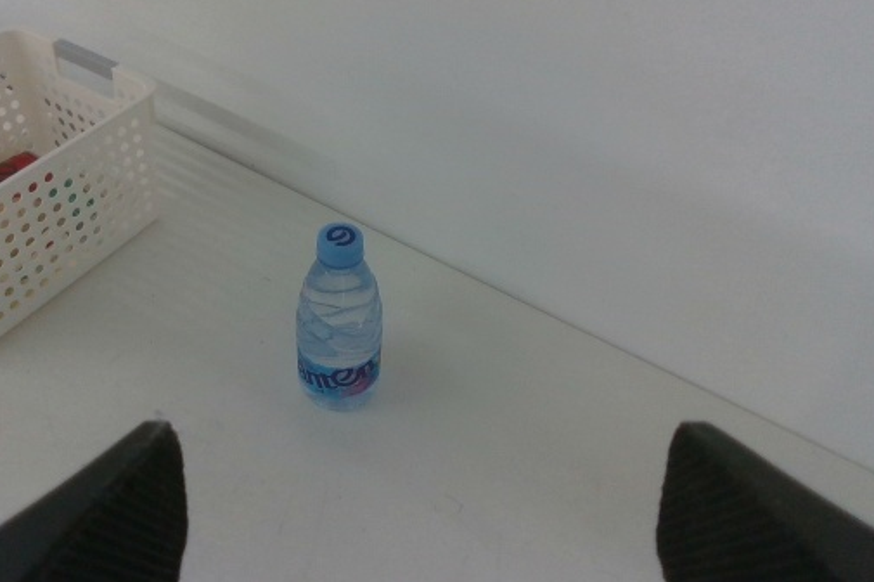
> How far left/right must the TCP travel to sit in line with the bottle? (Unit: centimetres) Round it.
left: 3 cm
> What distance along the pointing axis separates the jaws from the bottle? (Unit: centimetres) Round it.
40 cm
